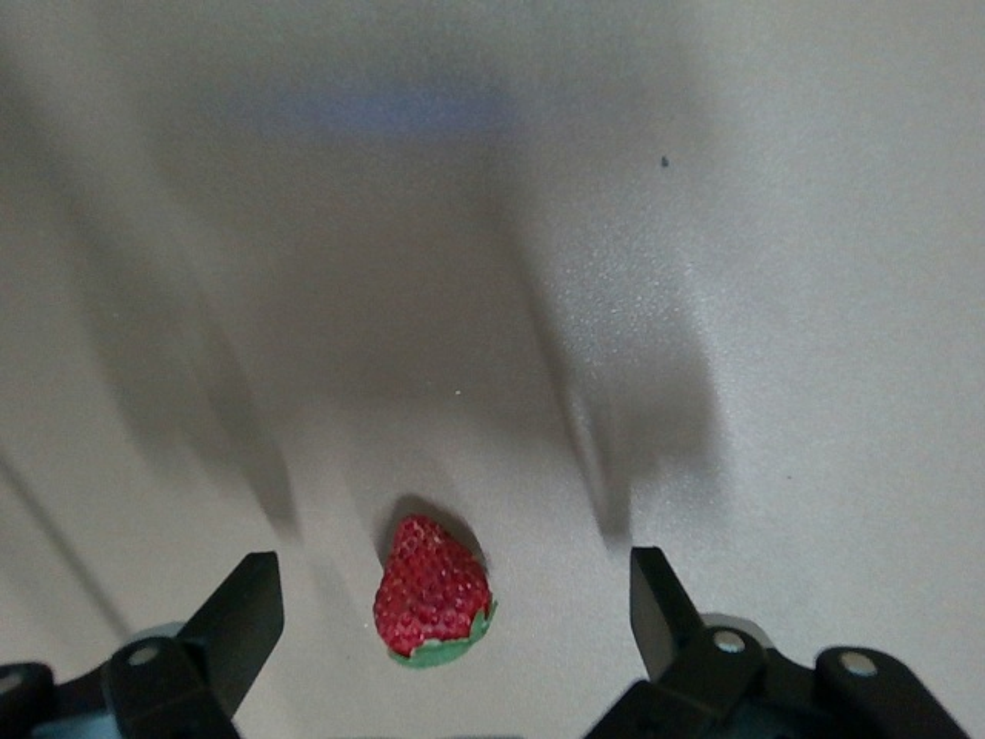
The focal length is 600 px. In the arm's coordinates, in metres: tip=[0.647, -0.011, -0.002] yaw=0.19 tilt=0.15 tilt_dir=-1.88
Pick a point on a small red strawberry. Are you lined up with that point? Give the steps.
Small red strawberry: pixel (433, 608)
Going straight down, the gripper lands at: (457, 588)
Offset right in the picture ≈ -0.004 m
Offset up in the picture ≈ 0.006 m (measured in the arm's xy plane; from this camera angle, the point appears below the landing spot)
Picture right, in the arm's axes = (cos(yaw), sin(yaw)) = (cos(0.19), sin(0.19)) = (0.982, 0.189)
Picture up, in the arm's axes = (-sin(yaw), cos(yaw)) = (-0.189, 0.982)
Move = offset right × picture right + offset up × picture up = -0.004 × (0.982, 0.189) + 0.006 × (-0.189, 0.982) = (-0.005, 0.005) m
Target = tip + move = (0.647, -0.011) + (-0.005, 0.005) = (0.642, -0.006) m
Distance to move = √((-0.005)² + 0.005²) = 0.007 m
Lined up (within 0.02 m)? 0.007 < 0.02, so yes
